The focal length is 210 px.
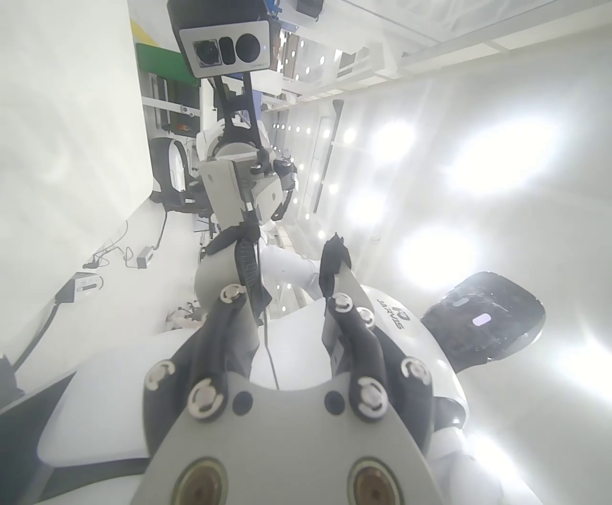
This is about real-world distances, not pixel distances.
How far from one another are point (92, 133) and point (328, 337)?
1.737ft

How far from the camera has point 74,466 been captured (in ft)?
0.82

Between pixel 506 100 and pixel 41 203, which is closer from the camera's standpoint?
pixel 41 203

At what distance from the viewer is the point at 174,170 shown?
7.400 feet

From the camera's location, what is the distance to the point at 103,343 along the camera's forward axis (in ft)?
5.30

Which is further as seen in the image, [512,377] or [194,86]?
[512,377]

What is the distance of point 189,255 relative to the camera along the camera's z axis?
4001 millimetres

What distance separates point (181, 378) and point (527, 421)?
203.59 inches

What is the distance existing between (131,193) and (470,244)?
15.262 feet

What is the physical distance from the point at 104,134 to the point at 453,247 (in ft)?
15.53

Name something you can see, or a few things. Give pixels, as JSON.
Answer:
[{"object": "zip tie", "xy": [266, 334]}]

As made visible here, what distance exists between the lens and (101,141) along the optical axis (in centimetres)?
40.3

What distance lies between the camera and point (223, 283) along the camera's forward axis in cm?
11.4

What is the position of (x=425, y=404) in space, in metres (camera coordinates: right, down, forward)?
(0.039, 0.046, 0.063)

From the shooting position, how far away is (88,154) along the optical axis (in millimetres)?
369

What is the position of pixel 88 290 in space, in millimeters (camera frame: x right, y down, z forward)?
(-1316, 250, 1362)

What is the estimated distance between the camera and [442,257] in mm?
3982

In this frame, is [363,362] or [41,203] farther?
[41,203]
